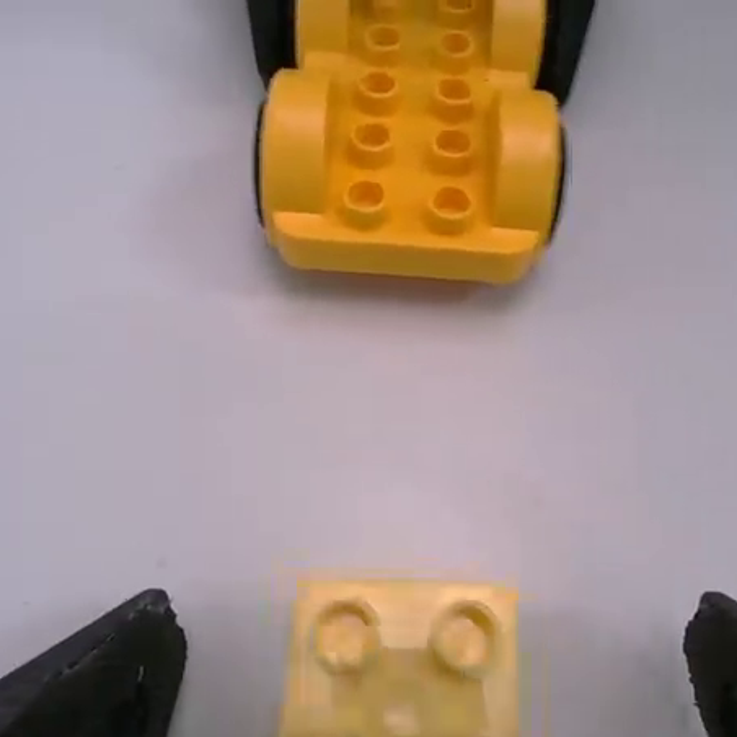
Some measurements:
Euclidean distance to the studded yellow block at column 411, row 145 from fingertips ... 3.5 inches
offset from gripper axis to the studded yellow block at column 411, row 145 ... left by 0.1 inches, then up by 2.4 inches
